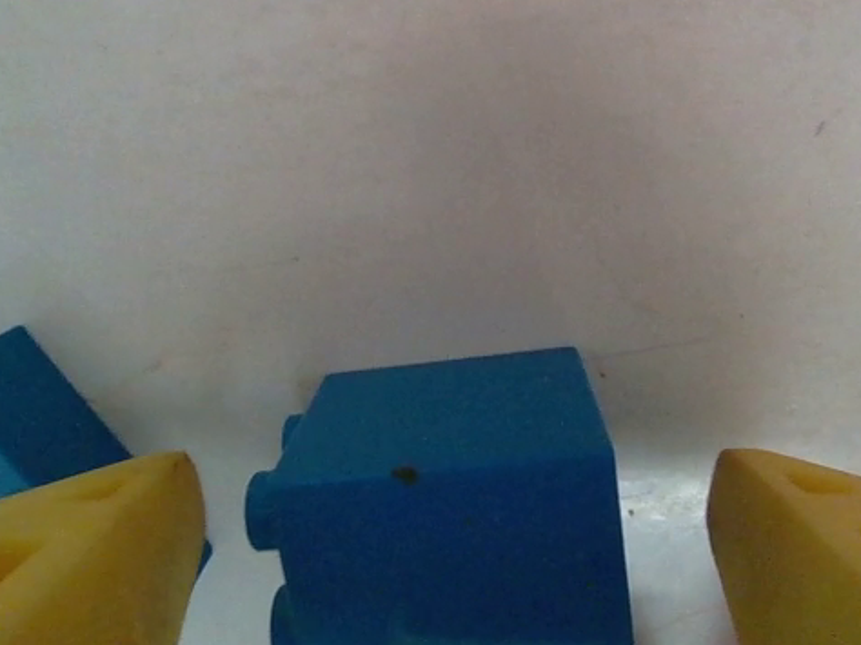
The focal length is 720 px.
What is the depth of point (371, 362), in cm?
10.8
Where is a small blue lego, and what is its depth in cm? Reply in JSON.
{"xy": [435, 509], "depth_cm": 7.8}
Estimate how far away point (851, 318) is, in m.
0.103
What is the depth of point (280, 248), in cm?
10.5
